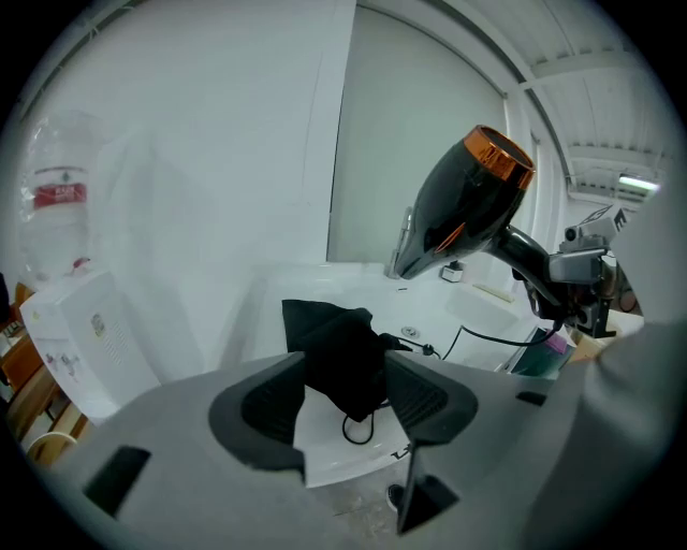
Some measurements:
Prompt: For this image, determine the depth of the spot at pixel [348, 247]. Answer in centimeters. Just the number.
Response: 71.2

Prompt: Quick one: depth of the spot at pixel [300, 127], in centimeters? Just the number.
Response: 39.5

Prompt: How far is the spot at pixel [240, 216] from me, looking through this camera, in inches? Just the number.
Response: 17.1

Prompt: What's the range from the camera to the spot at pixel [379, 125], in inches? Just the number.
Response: 22.5

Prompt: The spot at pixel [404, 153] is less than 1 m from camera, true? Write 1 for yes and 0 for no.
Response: 1

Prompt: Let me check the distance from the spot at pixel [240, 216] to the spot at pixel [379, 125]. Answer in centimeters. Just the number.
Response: 70.2

